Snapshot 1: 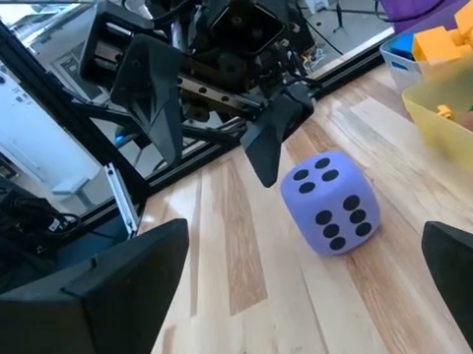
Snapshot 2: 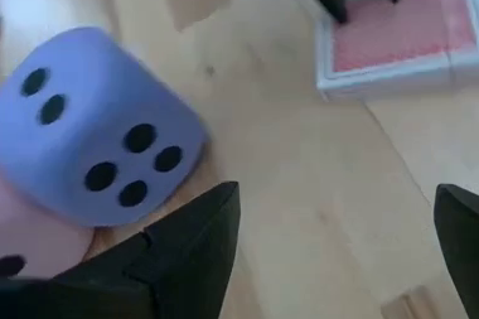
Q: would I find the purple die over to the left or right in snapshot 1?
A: Right
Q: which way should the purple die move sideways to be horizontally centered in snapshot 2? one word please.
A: Right
